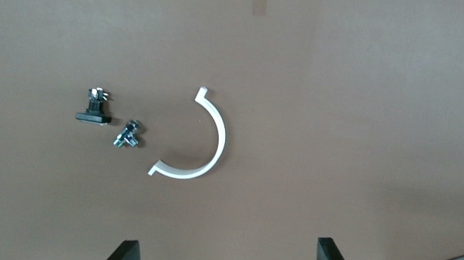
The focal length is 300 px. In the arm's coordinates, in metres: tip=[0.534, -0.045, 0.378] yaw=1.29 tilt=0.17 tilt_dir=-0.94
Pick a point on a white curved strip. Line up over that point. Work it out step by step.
White curved strip: at (159, 167)
Spot straight below the gripper: (265, 119)
Offset right in the picture ≈ -0.198 m
Offset up in the picture ≈ -0.087 m
Picture right, in the arm's axes = (cos(yaw), sin(yaw)) = (cos(1.29), sin(1.29)) = (0.277, 0.961)
Picture up, in the arm's axes = (-sin(yaw), cos(yaw)) = (-0.961, 0.277)
Move = offset right × picture right + offset up × picture up = -0.198 × (0.277, 0.961) + (-0.087) × (-0.961, 0.277) = (0.029, -0.214) m
Goal = tip + move = (0.534, -0.045) + (0.029, -0.214) = (0.563, -0.259) m
Distance to move = √(0.029² + (-0.214)²) = 0.216 m
Lined up already (within 0.02 m)? 0.216 ≥ 0.02, so no
